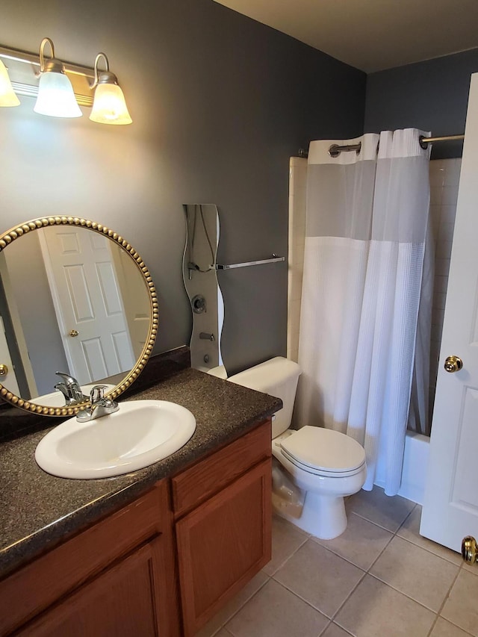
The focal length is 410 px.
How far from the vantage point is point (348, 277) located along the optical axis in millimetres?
2045

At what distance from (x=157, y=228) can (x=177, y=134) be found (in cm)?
37

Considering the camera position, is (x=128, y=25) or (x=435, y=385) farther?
(x=435, y=385)

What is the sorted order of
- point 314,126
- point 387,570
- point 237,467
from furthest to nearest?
point 314,126, point 387,570, point 237,467

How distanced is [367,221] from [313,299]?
486mm

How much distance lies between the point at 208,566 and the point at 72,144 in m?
1.44

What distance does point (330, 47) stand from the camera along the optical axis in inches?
81.1

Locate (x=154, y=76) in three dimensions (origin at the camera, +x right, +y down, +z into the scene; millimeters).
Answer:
(-308, -879, 1487)

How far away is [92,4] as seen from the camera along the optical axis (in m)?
1.30

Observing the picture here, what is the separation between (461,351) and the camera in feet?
5.32

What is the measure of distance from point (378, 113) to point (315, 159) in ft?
2.47

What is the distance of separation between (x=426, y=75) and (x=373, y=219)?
1028 mm

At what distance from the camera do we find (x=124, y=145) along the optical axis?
1443mm

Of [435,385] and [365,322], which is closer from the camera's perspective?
[365,322]

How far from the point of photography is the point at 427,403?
7.48 ft

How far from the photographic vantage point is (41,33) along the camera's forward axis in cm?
122

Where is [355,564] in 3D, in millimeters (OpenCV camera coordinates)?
(501, 1059, 1766)

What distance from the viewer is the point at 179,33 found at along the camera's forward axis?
1524 millimetres

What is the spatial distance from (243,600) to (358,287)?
1.45 m

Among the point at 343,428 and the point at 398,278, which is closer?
the point at 398,278

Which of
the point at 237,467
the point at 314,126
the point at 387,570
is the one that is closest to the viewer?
the point at 237,467

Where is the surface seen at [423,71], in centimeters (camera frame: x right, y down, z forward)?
(102, -136, 226)

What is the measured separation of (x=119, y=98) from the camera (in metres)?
1.29
